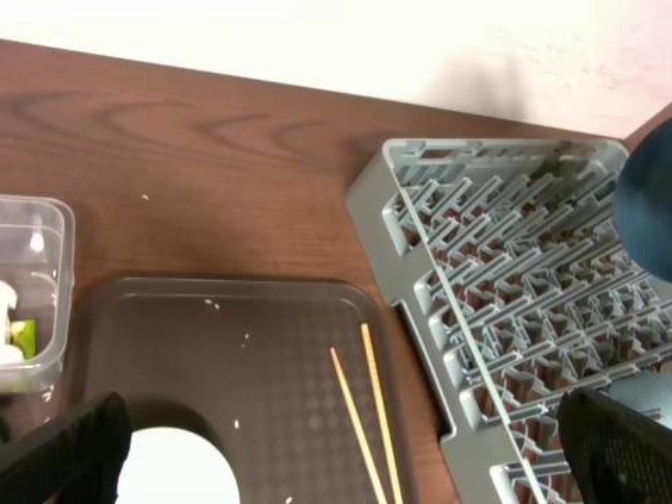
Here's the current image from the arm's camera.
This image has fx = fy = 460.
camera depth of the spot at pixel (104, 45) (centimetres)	55
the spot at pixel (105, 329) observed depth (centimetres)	41
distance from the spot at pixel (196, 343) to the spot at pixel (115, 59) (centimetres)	38
